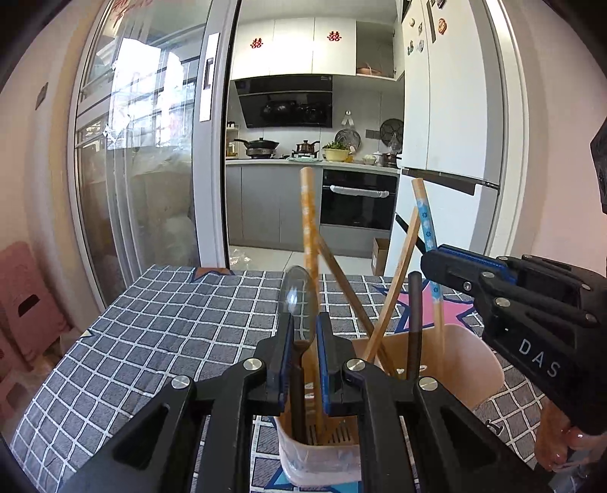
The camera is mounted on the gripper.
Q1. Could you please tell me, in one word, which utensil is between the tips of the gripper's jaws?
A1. Spoon

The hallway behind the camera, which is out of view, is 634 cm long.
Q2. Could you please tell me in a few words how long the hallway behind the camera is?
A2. 634 cm long

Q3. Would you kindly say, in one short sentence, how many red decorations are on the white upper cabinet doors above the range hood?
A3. There are two red decorations on the cabinet doors.

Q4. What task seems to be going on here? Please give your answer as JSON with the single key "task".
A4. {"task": "moving utensils into or out of a holder on a table"}

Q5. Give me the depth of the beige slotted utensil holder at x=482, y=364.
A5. 0.131 m.

